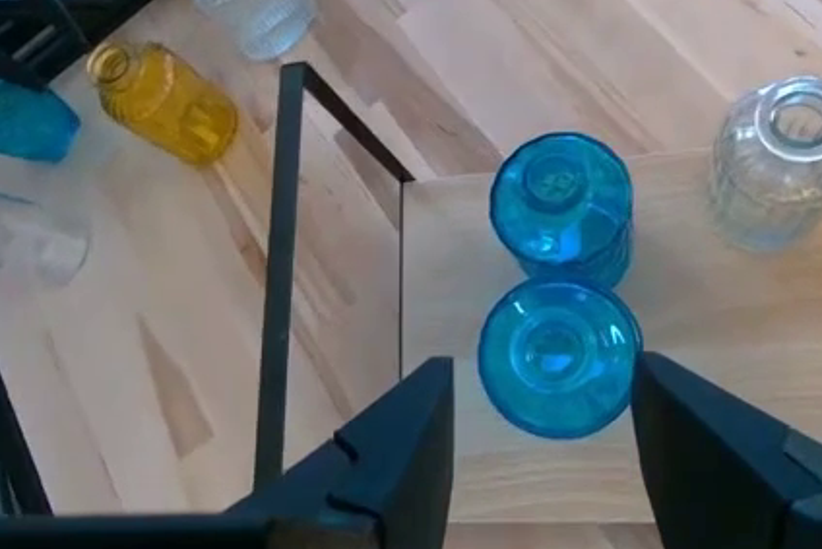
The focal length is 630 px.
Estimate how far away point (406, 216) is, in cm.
38.3
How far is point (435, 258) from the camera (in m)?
0.373
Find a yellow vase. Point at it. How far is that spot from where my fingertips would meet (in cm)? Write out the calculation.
Where the fingertips would meet: at (547, 382), depth ~ 10.9 cm
Yellow vase: at (159, 99), depth ~ 41.7 cm
Ahead = object depth - fingertip depth = 41.7 - 10.9 = 30.8 cm
Right of the fingertips ~ -22.7 cm
Down from the fingertips ~ -13.5 cm
Total distance = sqrt(ahead**2 + right**2 + down**2) = sqrt(30.8**2 + (-22.7)**2 + (-13.5)**2) = 40.6 cm
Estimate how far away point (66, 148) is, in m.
0.513
